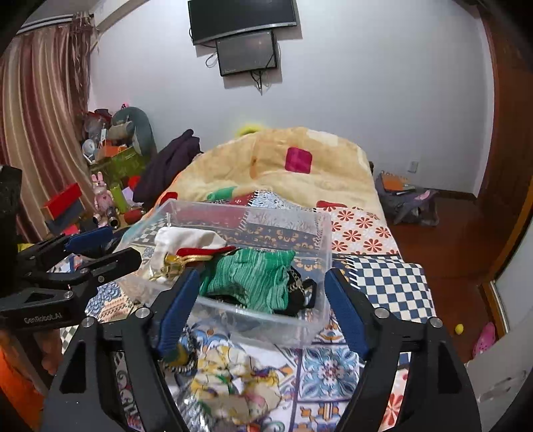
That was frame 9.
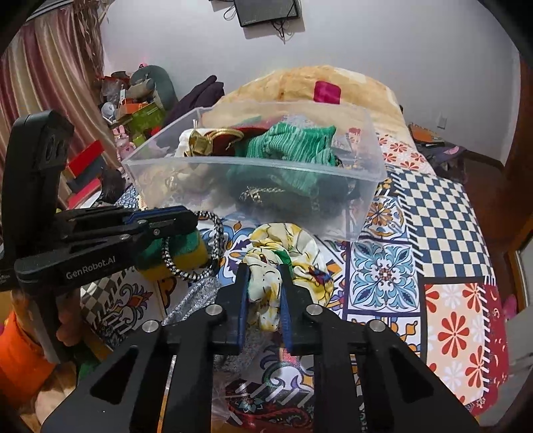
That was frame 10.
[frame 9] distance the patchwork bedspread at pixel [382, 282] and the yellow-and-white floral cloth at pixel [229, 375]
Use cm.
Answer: 23.0 cm.
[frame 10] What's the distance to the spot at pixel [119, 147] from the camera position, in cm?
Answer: 90.8 cm.
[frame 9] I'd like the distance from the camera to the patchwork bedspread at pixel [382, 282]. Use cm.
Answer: 24.5 cm.
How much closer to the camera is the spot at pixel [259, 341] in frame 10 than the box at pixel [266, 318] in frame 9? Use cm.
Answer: 3.6 cm.
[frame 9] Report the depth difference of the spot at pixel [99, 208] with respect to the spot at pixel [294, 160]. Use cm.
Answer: 29.0 cm.
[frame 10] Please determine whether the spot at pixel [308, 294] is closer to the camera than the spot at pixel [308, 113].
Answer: Yes.
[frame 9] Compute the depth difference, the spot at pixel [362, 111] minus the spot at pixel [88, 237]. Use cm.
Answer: 100.2 cm.
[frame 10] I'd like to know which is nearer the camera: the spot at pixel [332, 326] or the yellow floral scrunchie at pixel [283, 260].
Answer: The spot at pixel [332, 326].
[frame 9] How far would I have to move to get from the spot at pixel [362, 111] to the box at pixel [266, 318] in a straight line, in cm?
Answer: 149.2 cm.
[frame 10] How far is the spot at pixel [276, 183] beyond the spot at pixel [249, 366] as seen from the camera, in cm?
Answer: 3.4 cm.
